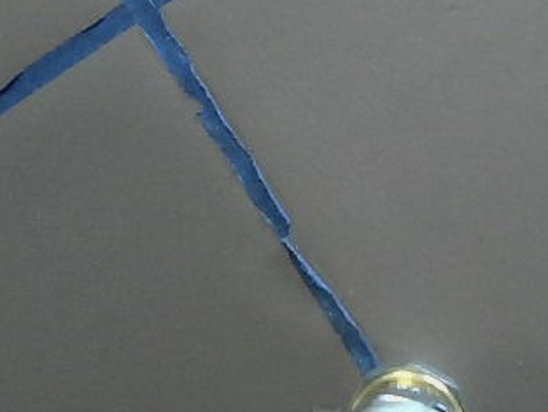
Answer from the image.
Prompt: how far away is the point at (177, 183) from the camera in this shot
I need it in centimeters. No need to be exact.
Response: around 31 cm

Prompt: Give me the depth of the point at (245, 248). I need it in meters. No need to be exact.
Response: around 0.31 m

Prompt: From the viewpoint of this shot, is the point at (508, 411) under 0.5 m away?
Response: yes

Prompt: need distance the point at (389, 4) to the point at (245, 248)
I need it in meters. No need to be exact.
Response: around 0.11 m

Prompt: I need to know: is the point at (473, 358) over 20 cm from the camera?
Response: yes

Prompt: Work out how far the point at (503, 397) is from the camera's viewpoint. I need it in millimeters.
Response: around 288 mm

